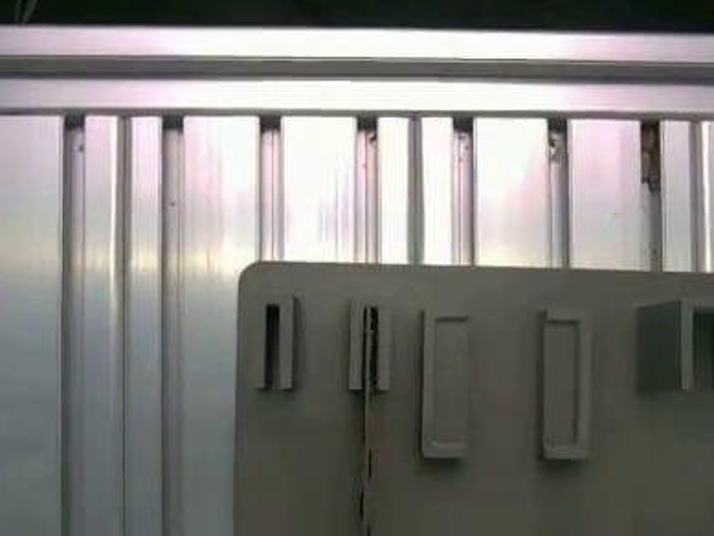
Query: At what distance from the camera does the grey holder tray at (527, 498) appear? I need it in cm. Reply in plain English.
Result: The grey holder tray at (527, 498) has a depth from the camera of 27.8 cm.
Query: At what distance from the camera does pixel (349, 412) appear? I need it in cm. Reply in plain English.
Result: Pixel (349, 412) has a depth from the camera of 28.2 cm.
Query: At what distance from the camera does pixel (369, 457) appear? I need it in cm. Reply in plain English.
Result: Pixel (369, 457) has a depth from the camera of 27.7 cm.
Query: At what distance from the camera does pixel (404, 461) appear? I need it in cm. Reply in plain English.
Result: Pixel (404, 461) has a depth from the camera of 28.0 cm.
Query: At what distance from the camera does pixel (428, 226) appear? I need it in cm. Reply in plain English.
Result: Pixel (428, 226) has a depth from the camera of 30.1 cm.
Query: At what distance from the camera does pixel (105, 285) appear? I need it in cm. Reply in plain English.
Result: Pixel (105, 285) has a depth from the camera of 29.8 cm.
